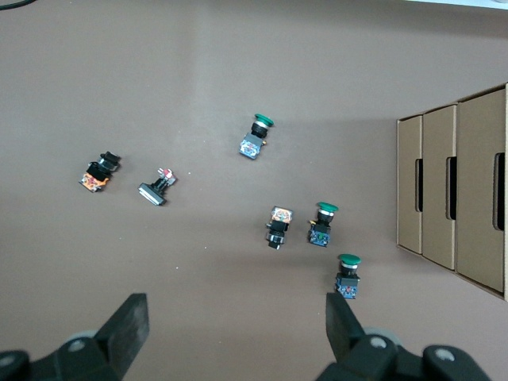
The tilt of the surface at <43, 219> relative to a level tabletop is 0 degrees.
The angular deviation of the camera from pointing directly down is 3 degrees.
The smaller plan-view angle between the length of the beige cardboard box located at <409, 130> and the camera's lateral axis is 89 degrees.
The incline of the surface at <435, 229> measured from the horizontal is 89 degrees.
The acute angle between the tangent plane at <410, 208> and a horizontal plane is 89 degrees.
